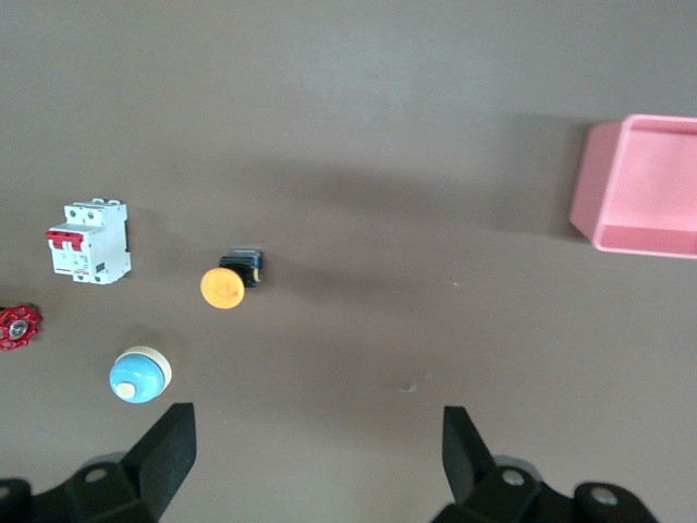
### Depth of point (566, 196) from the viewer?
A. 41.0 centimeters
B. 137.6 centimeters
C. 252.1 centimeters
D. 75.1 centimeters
A

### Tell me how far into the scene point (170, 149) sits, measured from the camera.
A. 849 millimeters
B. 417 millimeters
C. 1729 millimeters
B

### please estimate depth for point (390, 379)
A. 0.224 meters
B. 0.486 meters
B

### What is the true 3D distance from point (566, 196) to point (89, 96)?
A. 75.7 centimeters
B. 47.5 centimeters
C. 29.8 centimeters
B

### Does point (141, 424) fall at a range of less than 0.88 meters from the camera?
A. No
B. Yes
B

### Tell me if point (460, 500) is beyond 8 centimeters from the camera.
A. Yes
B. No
A

